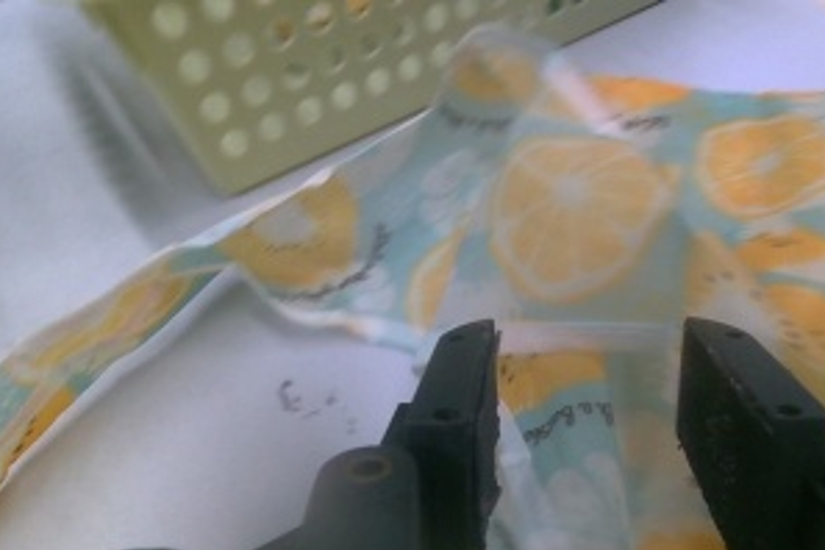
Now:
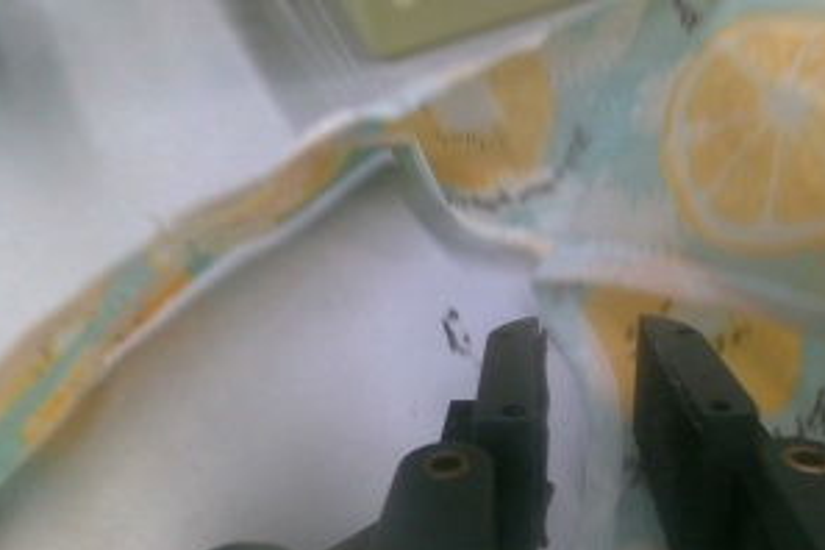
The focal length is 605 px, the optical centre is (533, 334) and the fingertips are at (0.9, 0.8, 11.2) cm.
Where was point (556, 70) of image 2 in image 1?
[356, 186]
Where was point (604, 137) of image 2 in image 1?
[400, 230]
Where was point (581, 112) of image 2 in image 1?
[381, 214]
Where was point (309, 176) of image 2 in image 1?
[161, 299]
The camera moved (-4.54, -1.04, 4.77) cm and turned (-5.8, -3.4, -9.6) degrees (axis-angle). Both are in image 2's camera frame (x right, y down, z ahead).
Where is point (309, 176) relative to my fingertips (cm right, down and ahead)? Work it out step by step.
Same point in image 1: (161, 299)
Lens distortion: small
With the camera's turn undone = (161, 299) rotated by (5.8, 3.4, 9.6) degrees = (219, 182)
Disparity in x = 219 - 309 = -90 px
Pixels from centre = 219 - 533 = -314 px
Depth = (focal length * move right - pixels from centre * move ahead) / disparity = (605 * (-4.54) - (-314) * 4.77) / (-90) = (-2746.7 - (-1497.78)) / (-90) = -1248.92 / (-90) = 13.9 cm
Right of the camera = (x - centre x) * depth / focal length = (309 - 533) * 13.9 / 605 = -5.1 cm
Down from the camera = (y - centre y) * depth / focal length = (176 - 334) * 13.9 / 605 = -3.6 cm
From the fingertips = (right, down, depth) - fingertips = (-5.1, -3.6, 13.9) - (0.9, 0.8, 11.2) = (-6.0, -4.4, 2.7) cm
Between the fingers? no
